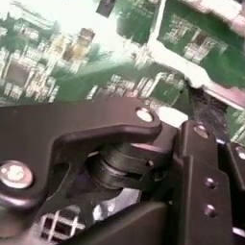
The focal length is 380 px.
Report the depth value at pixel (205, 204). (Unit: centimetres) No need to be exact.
Roughly 8 centimetres.

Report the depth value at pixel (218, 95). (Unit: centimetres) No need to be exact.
Roughly 16 centimetres.

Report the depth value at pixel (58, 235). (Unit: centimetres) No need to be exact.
Roughly 24 centimetres.

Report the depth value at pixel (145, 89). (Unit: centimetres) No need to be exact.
Roughly 21 centimetres.

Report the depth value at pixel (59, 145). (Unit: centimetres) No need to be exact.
Roughly 9 centimetres.

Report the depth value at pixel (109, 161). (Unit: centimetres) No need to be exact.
Roughly 11 centimetres.

